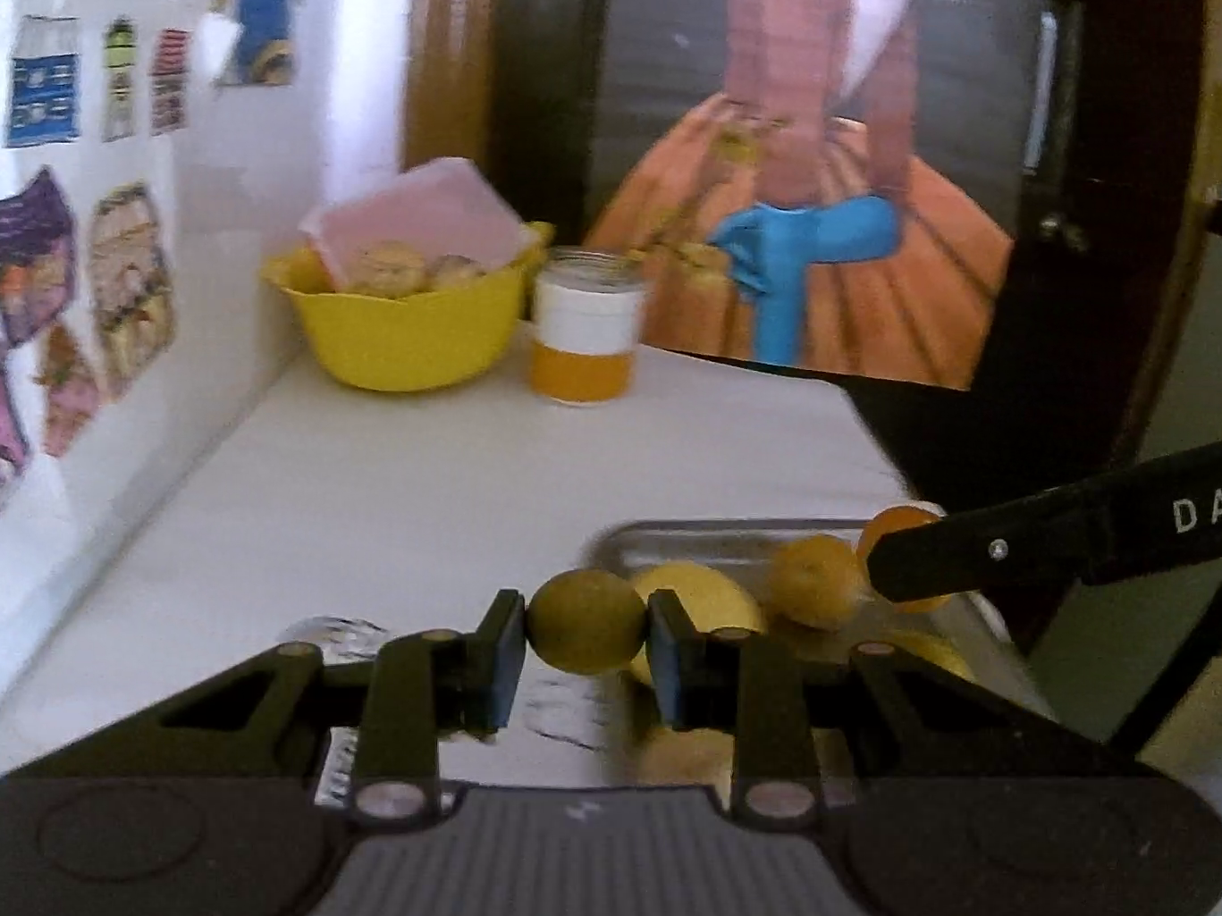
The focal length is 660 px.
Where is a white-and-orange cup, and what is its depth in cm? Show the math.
Position in the image: (585, 327)
Opposite edges: (577, 403), (594, 253)
Apparent span = sqrt((594 - 577)^2 + (403 - 253)^2) = 151 px
True span ≈ 11.2 cm
Distance from the camera = focal length * true span / apparent span = 660 * 11.2 / 151 = 49.0 cm
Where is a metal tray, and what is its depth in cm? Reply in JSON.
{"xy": [722, 537], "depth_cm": 35.3}
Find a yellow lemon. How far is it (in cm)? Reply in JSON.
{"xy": [710, 593], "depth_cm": 25.4}
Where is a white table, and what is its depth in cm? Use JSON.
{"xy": [419, 468], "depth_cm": 40.4}
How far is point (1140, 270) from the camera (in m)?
0.617
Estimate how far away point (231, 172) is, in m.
0.372
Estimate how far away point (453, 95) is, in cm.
51.2
